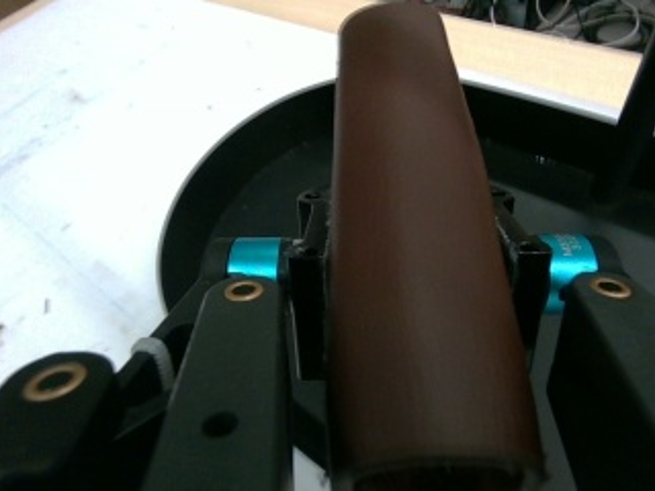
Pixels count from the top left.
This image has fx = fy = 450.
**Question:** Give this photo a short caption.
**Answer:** Gripper holding a tube over a pan

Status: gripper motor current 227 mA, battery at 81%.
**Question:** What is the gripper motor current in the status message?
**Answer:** The gripper motor current is 227 mA.

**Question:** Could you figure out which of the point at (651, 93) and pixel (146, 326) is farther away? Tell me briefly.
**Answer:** It would be pixel (146, 326).

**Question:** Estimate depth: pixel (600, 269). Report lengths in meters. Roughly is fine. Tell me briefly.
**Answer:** The camera is 0.08m from pixel (600, 269).

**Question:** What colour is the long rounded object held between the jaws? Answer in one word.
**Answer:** Brown

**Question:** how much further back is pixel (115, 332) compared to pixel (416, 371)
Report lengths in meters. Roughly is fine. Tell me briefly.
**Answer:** 0.13m.

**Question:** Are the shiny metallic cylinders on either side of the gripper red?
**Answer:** No, they're turquoise blue.

